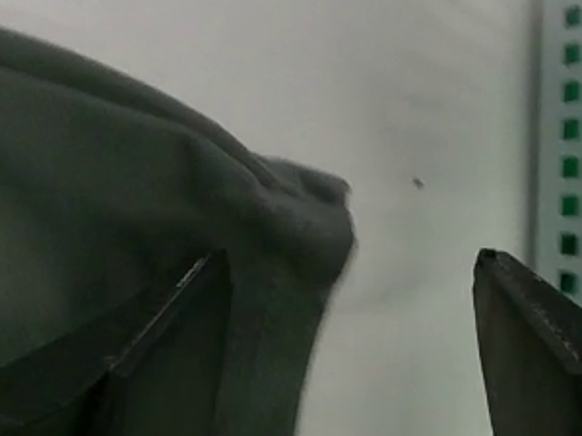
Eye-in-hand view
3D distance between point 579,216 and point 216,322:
10.8 centimetres.
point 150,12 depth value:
16.1 centimetres.
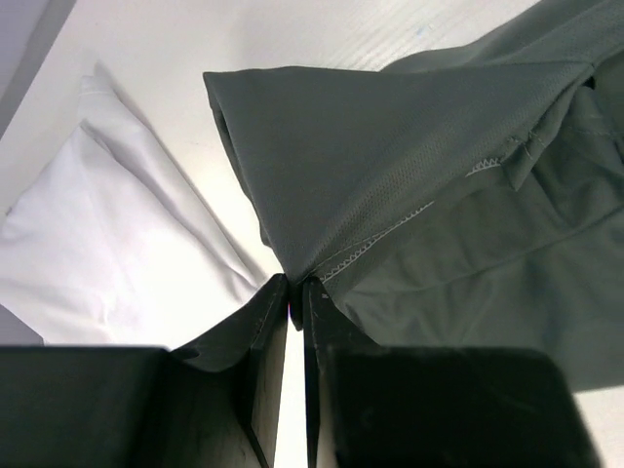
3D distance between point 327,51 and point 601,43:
13.7 centimetres.
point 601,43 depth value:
16.5 centimetres.
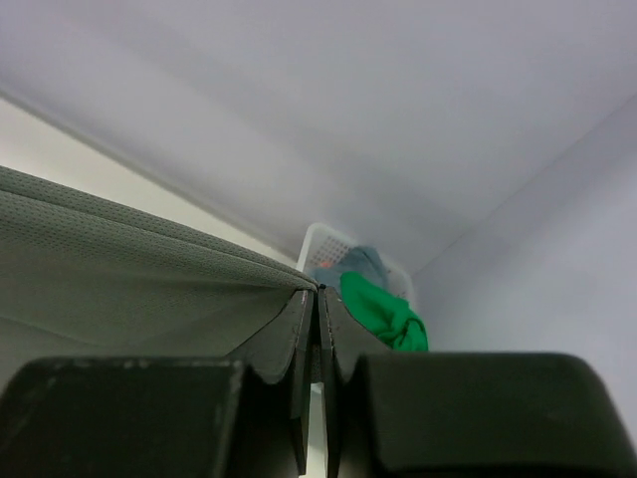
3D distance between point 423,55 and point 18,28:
68.7 centimetres.
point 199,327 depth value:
16.2 centimetres.
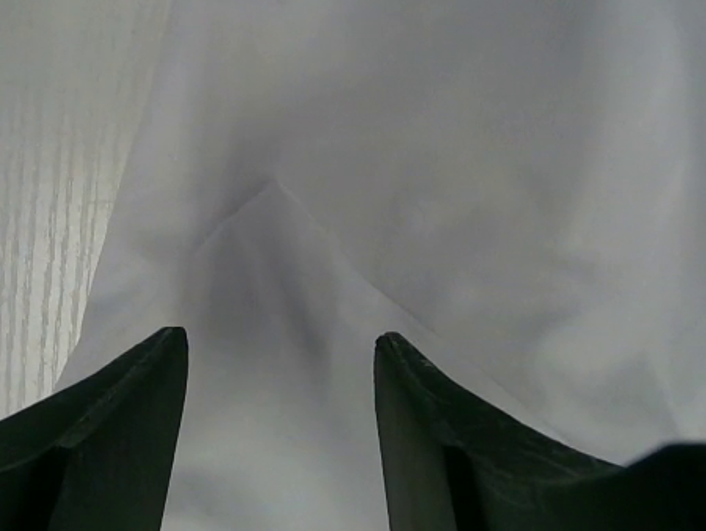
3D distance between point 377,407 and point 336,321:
4.1 centimetres.
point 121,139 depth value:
16.0 centimetres.
